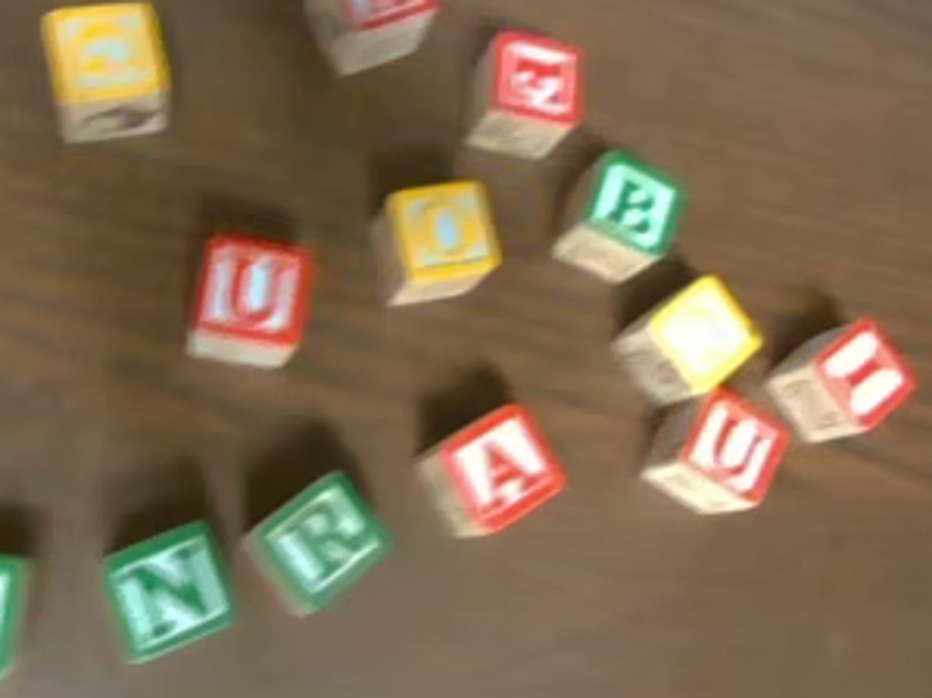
Prompt: camera to the numbered cube near <101, 42> distance pls
Measure in centimeters. Tell me briefly.
Response: Depth: 29.9 centimeters.

Prompt: Tell me the width of the numbered cube near <101, 42> in the real world. Measure in centimeters. Tell me briefly.
Response: That'd be about 3.3 centimeters.

Prompt: So how far away from us is the red-lettered cube near <247, 322> in this picture (centimeters)? Tell me briefly.
Response: Around 29.3 centimeters.

